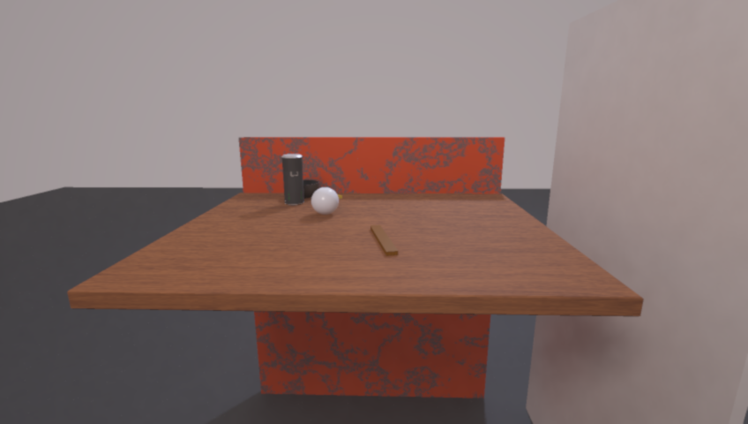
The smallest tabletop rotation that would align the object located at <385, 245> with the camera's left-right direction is 80°.
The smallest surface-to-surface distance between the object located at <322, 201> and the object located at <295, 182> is 4 inches.
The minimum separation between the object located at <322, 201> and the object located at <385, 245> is 5 inches.
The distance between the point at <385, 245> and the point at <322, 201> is 10 inches.
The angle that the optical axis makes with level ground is 15°.
